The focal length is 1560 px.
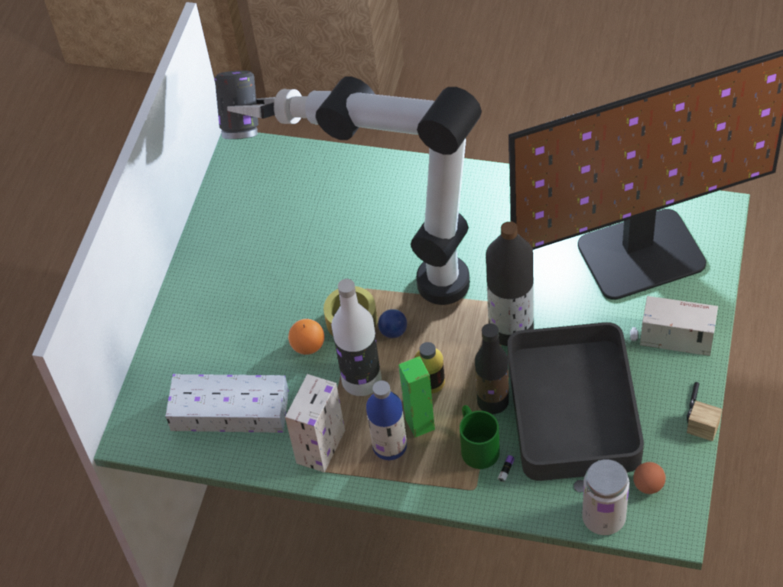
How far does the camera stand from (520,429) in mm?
2831

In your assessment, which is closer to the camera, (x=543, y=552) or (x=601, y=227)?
(x=601, y=227)

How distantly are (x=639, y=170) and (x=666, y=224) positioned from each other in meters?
0.281

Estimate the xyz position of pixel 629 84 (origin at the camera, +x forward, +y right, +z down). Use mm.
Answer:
(4323, 658, -578)

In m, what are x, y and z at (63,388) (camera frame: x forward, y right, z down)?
(2.745, -0.575, 0.167)

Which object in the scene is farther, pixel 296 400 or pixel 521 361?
pixel 521 361

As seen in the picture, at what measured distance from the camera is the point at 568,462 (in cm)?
278.6

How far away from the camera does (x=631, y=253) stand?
310.8cm

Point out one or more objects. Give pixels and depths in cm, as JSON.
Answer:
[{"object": "monitor", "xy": [645, 170], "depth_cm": 290.0}]

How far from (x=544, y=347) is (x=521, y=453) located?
0.268m

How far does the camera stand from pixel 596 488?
2.651m

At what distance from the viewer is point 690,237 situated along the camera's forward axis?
10.238 feet

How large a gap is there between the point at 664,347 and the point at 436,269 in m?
0.458

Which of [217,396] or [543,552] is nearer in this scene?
[217,396]

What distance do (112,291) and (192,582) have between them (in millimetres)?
900

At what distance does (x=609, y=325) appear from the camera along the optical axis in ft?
9.696

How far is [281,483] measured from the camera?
286.9 cm

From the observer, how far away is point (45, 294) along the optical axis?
404.0 centimetres
